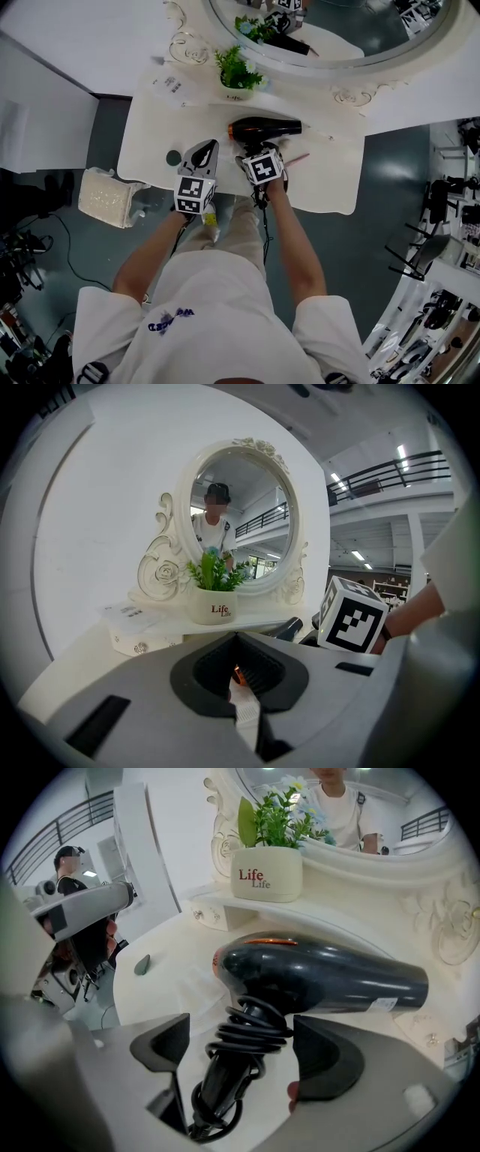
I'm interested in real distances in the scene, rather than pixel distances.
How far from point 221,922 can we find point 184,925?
158 mm

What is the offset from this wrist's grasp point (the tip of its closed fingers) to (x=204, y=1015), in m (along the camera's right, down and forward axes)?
(-0.042, 0.025, 0.038)

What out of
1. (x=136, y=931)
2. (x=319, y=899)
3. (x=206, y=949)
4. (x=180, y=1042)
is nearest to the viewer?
(x=180, y=1042)

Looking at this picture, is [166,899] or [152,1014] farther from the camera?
[166,899]

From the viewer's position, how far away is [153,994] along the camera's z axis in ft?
0.565

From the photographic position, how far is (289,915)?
141mm

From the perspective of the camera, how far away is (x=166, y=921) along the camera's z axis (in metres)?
0.401

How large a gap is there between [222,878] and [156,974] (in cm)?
32.4

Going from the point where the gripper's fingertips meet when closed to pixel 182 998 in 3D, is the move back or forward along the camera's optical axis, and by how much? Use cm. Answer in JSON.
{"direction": "forward", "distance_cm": 5.8}

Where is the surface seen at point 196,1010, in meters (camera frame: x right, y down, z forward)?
(-0.064, 0.075, 0.149)

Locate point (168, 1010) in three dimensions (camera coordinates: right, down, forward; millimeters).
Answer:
(-111, 80, 151)

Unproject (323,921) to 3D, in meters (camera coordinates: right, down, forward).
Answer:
(0.104, -0.047, 0.118)

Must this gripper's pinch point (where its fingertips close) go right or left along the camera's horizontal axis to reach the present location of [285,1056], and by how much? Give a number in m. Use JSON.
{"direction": "right", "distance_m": 0.061}

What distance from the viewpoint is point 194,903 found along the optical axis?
27.3cm

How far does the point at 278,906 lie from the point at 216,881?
0.950ft

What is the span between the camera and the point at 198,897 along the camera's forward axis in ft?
0.753

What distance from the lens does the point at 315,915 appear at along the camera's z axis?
129 millimetres

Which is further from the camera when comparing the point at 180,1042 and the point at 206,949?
the point at 206,949

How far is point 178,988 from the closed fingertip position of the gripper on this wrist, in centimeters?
12.1

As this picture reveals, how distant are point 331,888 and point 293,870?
9.7cm

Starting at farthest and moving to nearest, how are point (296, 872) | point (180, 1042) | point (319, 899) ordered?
point (319, 899) > point (296, 872) > point (180, 1042)

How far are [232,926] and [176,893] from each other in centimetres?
100.1

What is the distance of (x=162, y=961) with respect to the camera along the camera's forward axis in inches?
9.12

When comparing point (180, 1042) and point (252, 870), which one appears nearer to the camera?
point (180, 1042)

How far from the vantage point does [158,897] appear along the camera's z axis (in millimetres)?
868

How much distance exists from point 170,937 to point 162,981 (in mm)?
161
